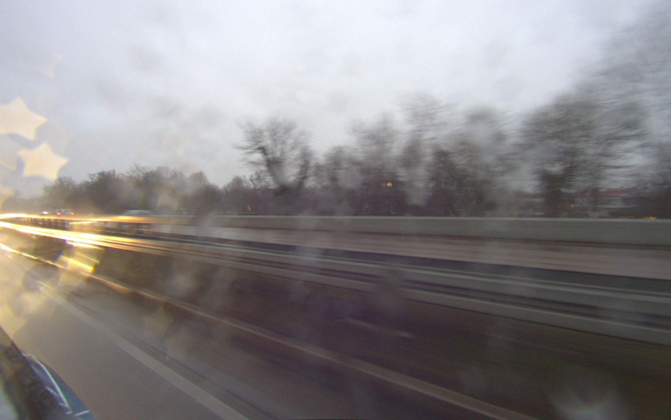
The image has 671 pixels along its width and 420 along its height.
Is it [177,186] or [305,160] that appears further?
[177,186]

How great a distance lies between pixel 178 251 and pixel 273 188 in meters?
25.4

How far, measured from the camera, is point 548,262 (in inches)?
117

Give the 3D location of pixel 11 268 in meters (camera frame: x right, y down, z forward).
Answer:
(-9.07, 1.66, 9.92)

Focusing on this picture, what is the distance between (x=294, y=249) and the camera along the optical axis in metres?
12.2

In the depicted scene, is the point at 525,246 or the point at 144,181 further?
the point at 144,181

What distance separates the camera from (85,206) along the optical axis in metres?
76.8

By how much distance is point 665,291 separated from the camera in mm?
2781

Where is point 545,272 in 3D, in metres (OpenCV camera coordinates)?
(2.14, 0.61, 3.47)

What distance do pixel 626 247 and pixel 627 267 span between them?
0.82 ft

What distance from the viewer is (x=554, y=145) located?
1833cm

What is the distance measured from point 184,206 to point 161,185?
5359mm

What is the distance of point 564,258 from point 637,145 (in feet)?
78.0

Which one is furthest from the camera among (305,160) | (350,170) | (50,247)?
(305,160)

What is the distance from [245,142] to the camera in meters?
31.4

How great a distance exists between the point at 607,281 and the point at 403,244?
1.82 m

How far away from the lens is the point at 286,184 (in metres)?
30.4

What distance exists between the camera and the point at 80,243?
13143 millimetres

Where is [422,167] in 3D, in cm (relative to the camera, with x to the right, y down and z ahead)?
(641, -282, 2422)

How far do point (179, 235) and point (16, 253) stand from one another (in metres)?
10.5

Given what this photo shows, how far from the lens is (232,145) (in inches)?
1224

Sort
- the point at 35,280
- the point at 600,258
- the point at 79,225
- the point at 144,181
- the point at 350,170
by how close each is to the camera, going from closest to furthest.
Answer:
the point at 600,258
the point at 35,280
the point at 79,225
the point at 350,170
the point at 144,181
